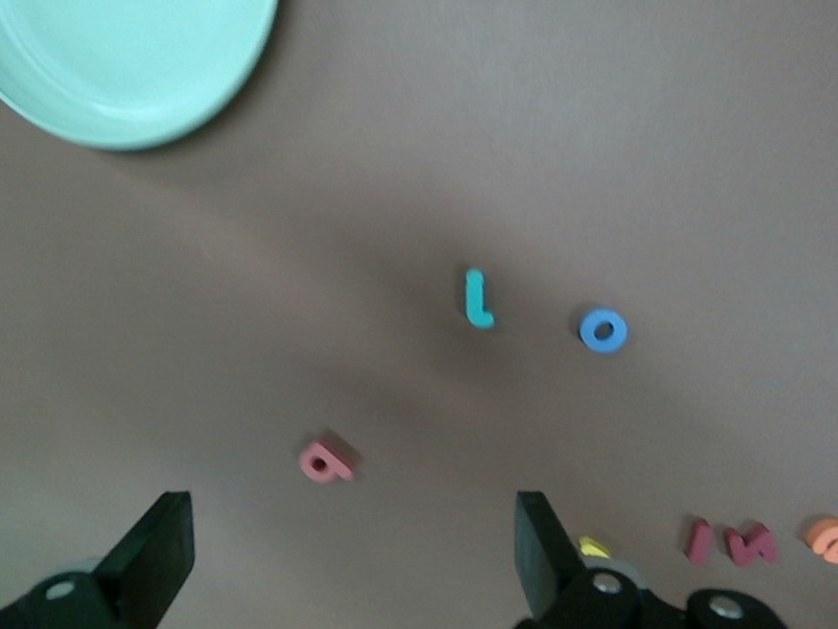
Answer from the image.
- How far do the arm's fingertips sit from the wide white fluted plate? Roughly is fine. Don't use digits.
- not found
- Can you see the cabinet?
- no
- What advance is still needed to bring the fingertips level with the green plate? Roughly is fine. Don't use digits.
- sixteen centimetres
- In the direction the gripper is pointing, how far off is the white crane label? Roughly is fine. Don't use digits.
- not in view
